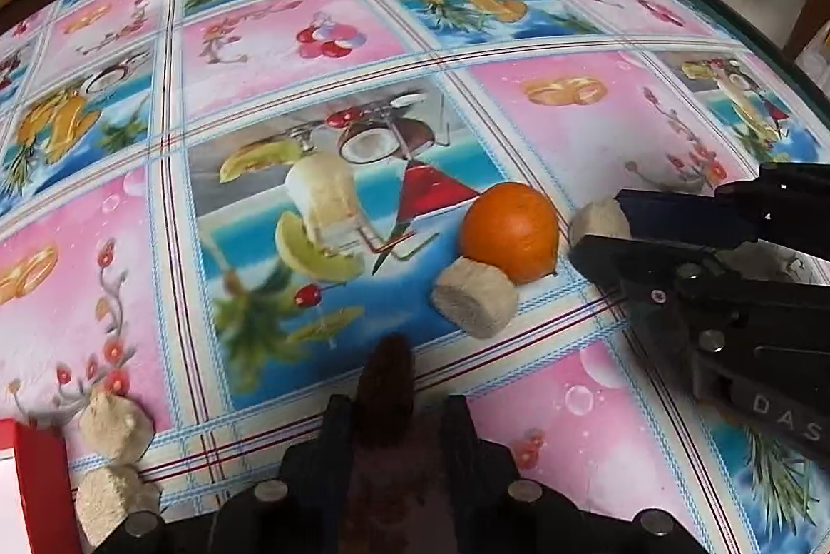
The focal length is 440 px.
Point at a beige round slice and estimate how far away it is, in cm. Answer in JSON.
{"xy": [473, 298], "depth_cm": 12.3}
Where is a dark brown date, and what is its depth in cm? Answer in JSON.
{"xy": [386, 393], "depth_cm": 12.0}
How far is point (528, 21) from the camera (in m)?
0.24
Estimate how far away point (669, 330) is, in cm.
13.9
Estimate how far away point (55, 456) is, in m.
0.11
